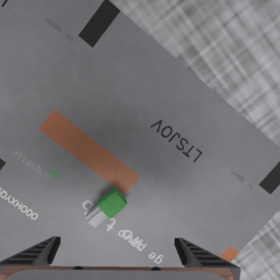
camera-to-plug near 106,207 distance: 0.193 m.
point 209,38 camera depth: 0.194 m.
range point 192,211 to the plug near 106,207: 0.074 m.
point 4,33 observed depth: 0.178 m.
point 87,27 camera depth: 0.183 m.
